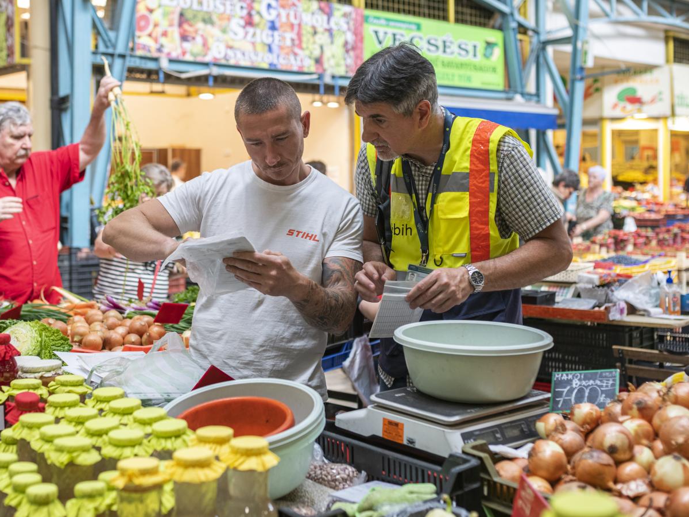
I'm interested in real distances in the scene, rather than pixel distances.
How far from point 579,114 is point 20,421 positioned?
12.4 meters

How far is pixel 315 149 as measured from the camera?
43.5 ft

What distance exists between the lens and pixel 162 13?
27.9 ft

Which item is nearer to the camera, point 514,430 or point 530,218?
point 514,430

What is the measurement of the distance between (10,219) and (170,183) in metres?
1.66

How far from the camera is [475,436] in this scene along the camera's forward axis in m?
1.84

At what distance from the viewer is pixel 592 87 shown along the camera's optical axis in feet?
57.7

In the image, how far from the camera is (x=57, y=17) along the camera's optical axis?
26.2ft

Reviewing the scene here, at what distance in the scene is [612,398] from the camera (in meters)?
2.15

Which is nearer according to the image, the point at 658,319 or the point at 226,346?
the point at 226,346

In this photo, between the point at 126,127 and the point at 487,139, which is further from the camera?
the point at 126,127

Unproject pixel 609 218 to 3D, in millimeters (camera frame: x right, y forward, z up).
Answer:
(3049, 9178, 460)

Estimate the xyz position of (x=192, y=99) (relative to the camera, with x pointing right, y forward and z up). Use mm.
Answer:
(-2911, 14785, 3043)

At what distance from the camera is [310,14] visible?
994cm

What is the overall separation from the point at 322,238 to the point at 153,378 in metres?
0.72

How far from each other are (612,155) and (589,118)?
1004mm

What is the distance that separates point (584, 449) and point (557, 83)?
470 inches

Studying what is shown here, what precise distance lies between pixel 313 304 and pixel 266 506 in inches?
38.1

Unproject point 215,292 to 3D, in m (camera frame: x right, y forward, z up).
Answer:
(-0.38, 2.28, -0.10)

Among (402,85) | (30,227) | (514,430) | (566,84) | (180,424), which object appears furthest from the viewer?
(566,84)

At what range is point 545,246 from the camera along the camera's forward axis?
249 cm

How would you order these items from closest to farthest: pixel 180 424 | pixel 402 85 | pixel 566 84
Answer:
pixel 180 424
pixel 402 85
pixel 566 84

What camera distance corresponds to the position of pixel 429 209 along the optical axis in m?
2.60
